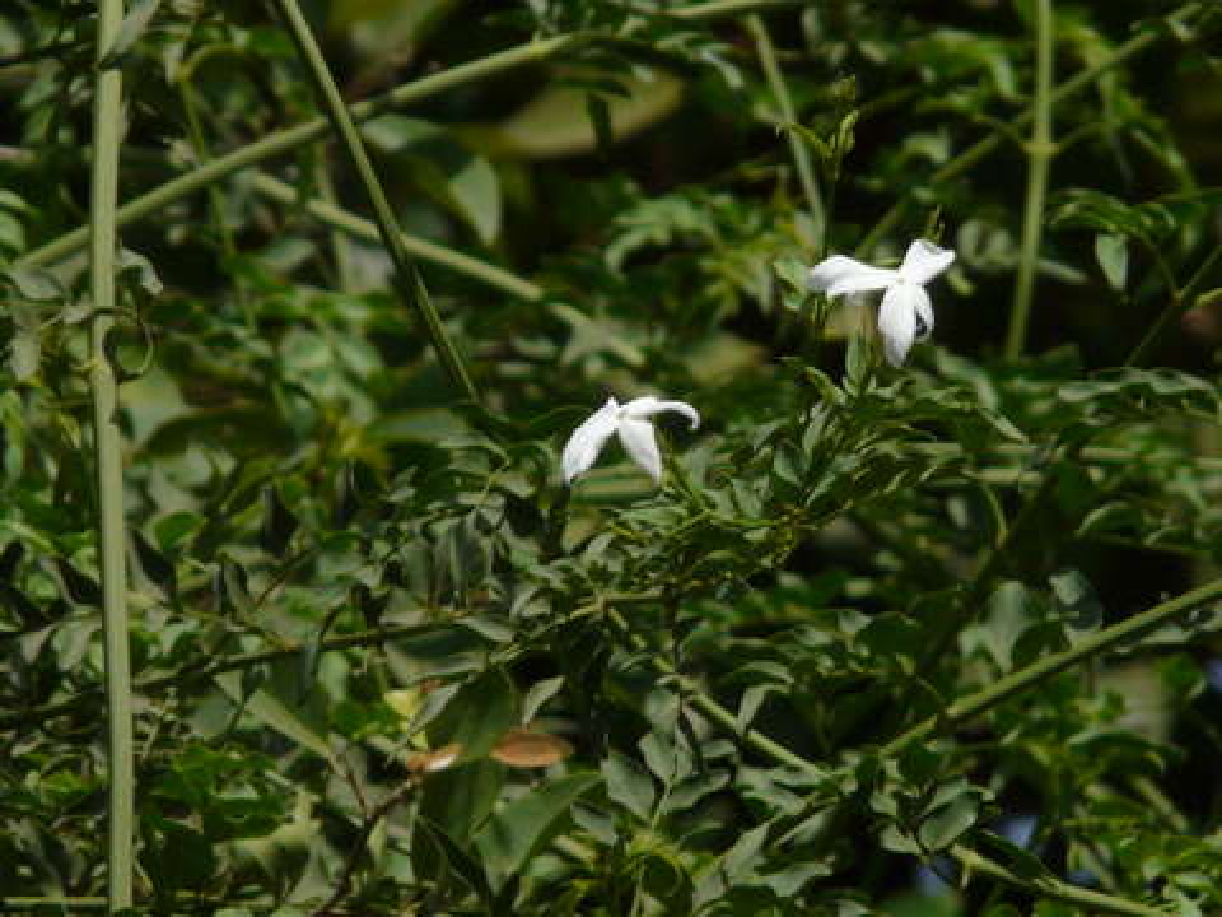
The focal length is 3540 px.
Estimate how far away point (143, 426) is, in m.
1.194
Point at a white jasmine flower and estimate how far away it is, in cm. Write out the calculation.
Pixel: (897, 296)
Opposite edges: (810, 271), (933, 306)
Size in pixels = √((933 − 810)² + (306 − 271)²) = 128 px
Real size ≈ 3.0 cm
Distance from the camera = focal length × real size / size in pixels = 3540 × 3.0 / 128 = 83.0 cm
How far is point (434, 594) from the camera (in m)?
0.870
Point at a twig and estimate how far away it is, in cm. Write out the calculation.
Pixel: (406, 240)
Opposite edges: (253, 182), (543, 294)
Size in pixels = √((543 − 253)² + (294 − 182)²) = 311 px
Real size ≈ 10.5 cm
Distance from the camera = focal length × real size / size in pixels = 3540 × 10.5 / 311 = 119.5 cm
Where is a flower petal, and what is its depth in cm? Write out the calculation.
Pixel: (849, 276)
Opposite edges: (808, 276), (894, 278)
Size in pixels = √((894 − 808)² + (278 − 276)²) = 86 px
Real size ≈ 2.0 cm
Distance from the camera = focal length × real size / size in pixels = 3540 × 2.0 / 86 = 82.3 cm
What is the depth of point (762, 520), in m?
0.841
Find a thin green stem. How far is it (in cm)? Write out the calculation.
Pixel: (306, 136)
Opposite edges: (21, 258), (586, 34)
Size in pixels = √((586 − 21)² + (258 − 34)²) = 608 px
Real size ≈ 17.9 cm
Distance from the camera = focal length × real size / size in pixels = 3540 × 17.9 / 608 = 104.2 cm
